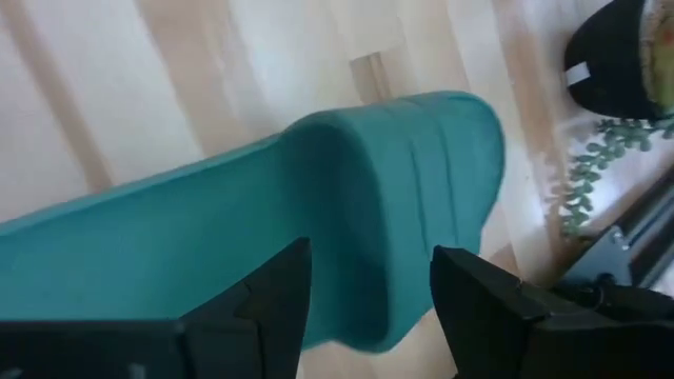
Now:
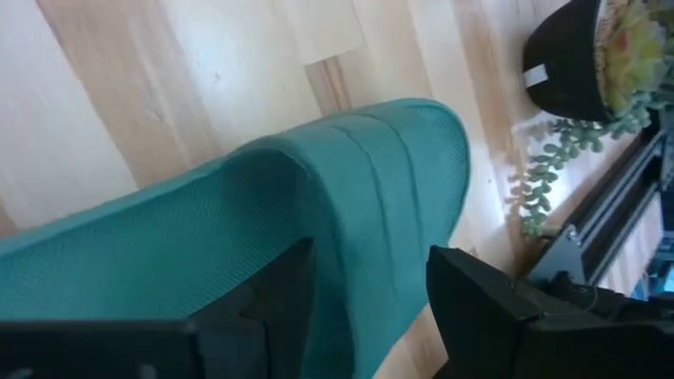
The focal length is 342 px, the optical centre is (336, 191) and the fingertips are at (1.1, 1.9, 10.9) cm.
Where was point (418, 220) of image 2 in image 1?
[452, 208]
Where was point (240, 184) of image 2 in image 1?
[291, 156]
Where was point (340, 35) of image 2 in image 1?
[383, 34]
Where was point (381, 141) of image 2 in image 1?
[422, 129]
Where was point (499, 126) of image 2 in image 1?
[539, 126]
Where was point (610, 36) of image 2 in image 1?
[657, 30]
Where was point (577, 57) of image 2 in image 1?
[621, 52]
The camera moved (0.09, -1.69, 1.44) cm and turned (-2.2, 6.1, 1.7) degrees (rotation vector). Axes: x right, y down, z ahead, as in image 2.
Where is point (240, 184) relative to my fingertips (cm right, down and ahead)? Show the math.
Match in image 1: (291, 156)
Lens distortion: small
Corrected for the turn = (291, 156) rotated by (2.2, -6.1, -1.7) degrees = (252, 144)
Disparity in y = 144 − 184 = -40 px
Pixels from centre = 144 − 191 = -47 px
Depth = (focal length × move down − pixels from centre × move ahead) ÷ disparity = (342 × (-1.69) − (-47) × 1.44) ÷ (-40) = (-577.98 − (-67.68)) ÷ (-40) = -510.3 ÷ (-40) = 12.8 cm
Right of the camera = (x − centre x) × depth ÷ focal length = (240 − 336) × 12.8 ÷ 342 = -3.6 cm
Down from the camera = (y − centre y) × depth ÷ focal length = (184 − 191) × 12.8 ÷ 342 = -0.3 cm
Offset = (right, down, depth) − fingertips = (-3.6, -0.3, 12.8) − (1.1, 1.9, 10.9) = (-4.7, -2.2, 1.9) cm
Between the fingers? no
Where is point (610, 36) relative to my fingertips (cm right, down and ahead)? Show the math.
Match in image 1: (657, 30)
Lens distortion: small, but the point shifts too little to triangulate reliably
Depth ≈ 22.9 cm
Right of the camera ≈ 18.6 cm
Down from the camera ≈ -10.5 cm
Offset = (right, down, depth) − fingertips = (18.6, -10.5, 22.9) − (1.1, 1.9, 10.9) = (17.5, -12.4, 12.0) cm
Between the fingers? no
